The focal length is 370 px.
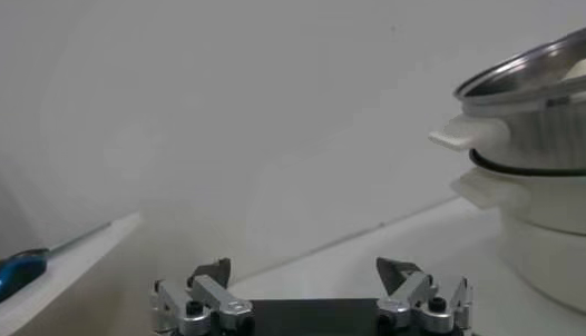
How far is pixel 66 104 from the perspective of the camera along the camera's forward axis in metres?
0.65

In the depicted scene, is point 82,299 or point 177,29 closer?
point 177,29

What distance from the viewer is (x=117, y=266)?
0.71 m

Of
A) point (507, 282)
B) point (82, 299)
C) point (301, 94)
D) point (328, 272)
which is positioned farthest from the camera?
point (82, 299)

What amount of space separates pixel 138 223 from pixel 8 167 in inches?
10.65

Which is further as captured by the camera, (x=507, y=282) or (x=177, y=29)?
(x=177, y=29)

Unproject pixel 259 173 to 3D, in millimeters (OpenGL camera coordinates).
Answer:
(-62, -9, -671)

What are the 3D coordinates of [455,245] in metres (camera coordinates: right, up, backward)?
(0.230, -0.110, -0.523)

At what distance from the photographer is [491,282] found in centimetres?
41.6

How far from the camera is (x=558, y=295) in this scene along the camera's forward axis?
33.2 cm

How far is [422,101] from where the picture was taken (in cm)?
64.9

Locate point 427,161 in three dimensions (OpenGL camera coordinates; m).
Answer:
(0.240, 0.011, -0.666)

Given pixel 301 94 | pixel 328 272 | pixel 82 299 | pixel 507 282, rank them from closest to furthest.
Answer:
pixel 507 282
pixel 328 272
pixel 301 94
pixel 82 299

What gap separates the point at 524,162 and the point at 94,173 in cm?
67.0

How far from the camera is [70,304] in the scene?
0.73 m

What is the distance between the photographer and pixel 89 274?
0.71 meters

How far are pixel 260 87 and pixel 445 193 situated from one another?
383 millimetres

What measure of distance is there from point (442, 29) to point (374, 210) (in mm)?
331

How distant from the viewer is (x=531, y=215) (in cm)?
32.3

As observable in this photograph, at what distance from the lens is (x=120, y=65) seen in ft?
2.09

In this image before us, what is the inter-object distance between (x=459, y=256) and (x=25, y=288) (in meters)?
0.53

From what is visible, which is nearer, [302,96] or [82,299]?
[302,96]

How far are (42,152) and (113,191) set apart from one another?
0.15 meters
